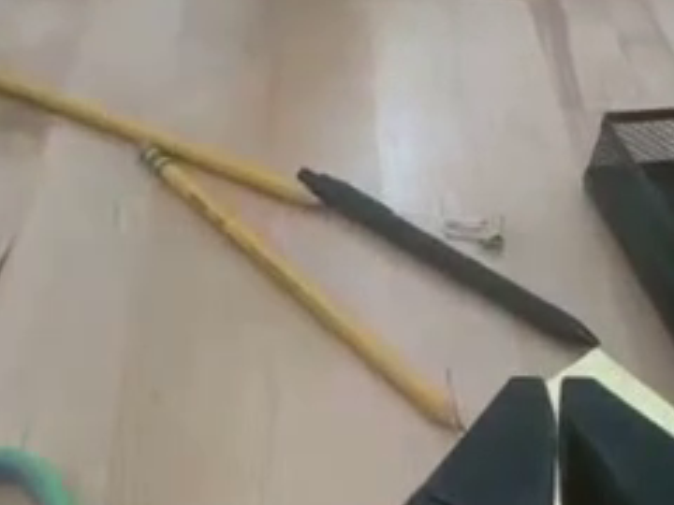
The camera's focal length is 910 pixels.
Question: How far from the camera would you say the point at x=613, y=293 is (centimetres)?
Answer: 36.4 cm

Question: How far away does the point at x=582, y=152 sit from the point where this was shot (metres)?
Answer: 0.429 m

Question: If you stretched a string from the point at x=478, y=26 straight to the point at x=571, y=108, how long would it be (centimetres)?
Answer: 8.1 cm

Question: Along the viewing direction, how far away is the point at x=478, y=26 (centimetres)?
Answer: 50.2 cm

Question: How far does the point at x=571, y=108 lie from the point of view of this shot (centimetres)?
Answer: 45.4 cm

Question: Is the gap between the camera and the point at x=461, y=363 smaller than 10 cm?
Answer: Nope

